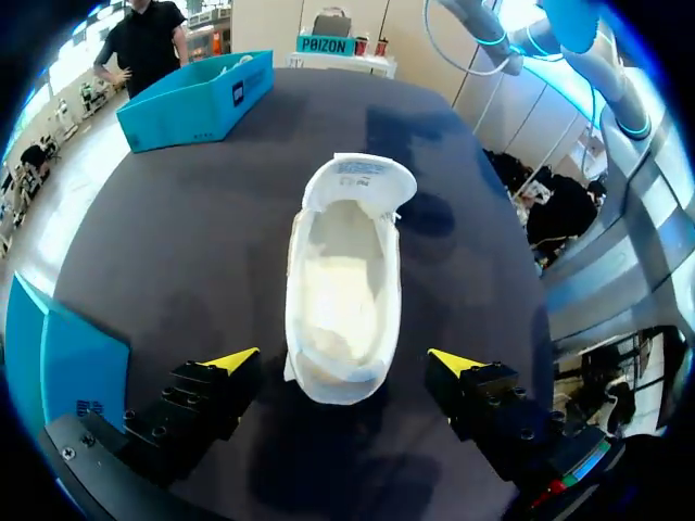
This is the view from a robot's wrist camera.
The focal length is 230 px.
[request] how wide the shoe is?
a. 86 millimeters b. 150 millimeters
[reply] a.
